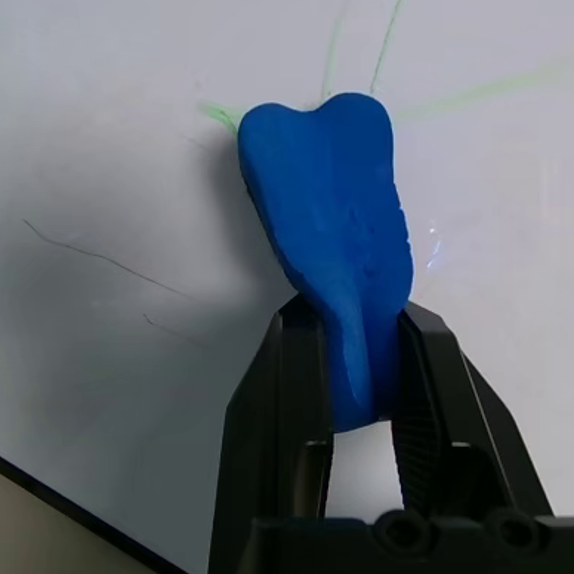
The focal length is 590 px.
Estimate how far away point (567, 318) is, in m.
0.156
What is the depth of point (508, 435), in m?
0.091
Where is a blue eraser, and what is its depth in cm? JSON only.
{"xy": [315, 166], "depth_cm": 12.6}
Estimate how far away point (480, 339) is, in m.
0.157
